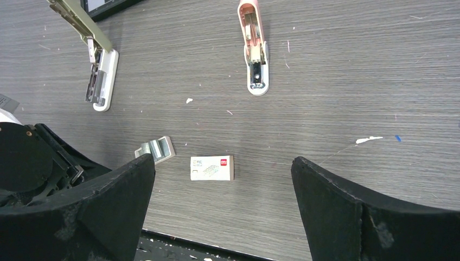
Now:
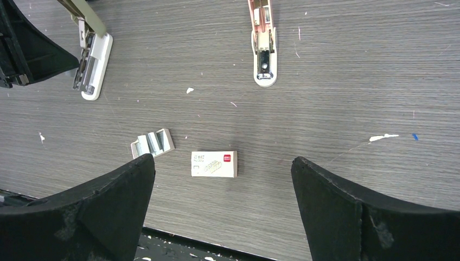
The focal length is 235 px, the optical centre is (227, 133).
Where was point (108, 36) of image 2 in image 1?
[114, 51]
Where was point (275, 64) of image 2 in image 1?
[267, 74]
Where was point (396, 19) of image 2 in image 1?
[375, 31]
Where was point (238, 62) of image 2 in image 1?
[233, 73]
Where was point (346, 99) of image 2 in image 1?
[333, 105]
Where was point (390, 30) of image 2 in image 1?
[371, 41]
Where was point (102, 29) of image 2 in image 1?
[108, 46]
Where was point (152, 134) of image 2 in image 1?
[154, 141]
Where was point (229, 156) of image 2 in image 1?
[225, 161]
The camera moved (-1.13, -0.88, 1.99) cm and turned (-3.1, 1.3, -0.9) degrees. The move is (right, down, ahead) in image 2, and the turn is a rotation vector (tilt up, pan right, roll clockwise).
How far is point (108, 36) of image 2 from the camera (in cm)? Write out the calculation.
Match in image 1: (114, 51)
Lens distortion: small
Without the rotation = (114, 51) rotated by (3.1, -1.3, 0.9) degrees = (106, 34)
Parallax in x = 106 − 108 = -2 px, too small to triangulate
Depth ≈ 34.9 cm
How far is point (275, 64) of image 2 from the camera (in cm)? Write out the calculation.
Match in image 1: (267, 74)
Lens distortion: small
Without the rotation = (267, 74) rotated by (3.1, -1.3, 0.9) degrees = (263, 61)
Parallax in x = 263 − 275 = -12 px
Pixels from centre = 263 − 227 = 36 px
Depth = (focal length × move right − pixels from centre × move ahead) / parallax = (235 × (-1.13) − 36 × 1.99) / (-12) = (-265.55 − 71.64) / (-12) = -337.19 / (-12) = 28.1 cm
